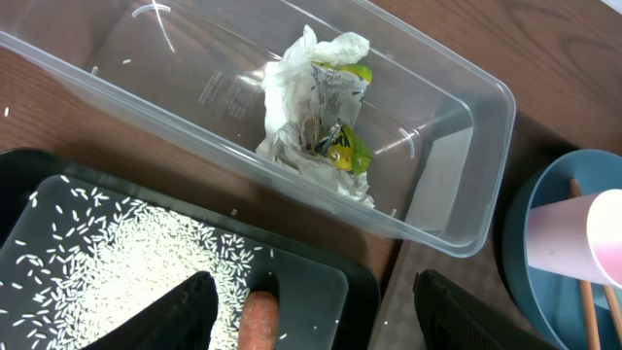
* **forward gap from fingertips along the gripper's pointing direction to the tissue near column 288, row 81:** 18.6 centimeters.
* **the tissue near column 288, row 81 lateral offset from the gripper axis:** Left by 2.0 centimeters.
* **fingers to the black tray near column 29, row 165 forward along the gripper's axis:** 11.8 centimeters.
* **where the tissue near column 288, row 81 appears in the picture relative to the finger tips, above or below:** Above.
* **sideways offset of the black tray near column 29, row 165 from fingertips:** Left by 18.9 centimeters.
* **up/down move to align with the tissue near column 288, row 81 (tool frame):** Up by 2.9 centimeters.
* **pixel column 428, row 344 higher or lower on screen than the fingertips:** Lower.
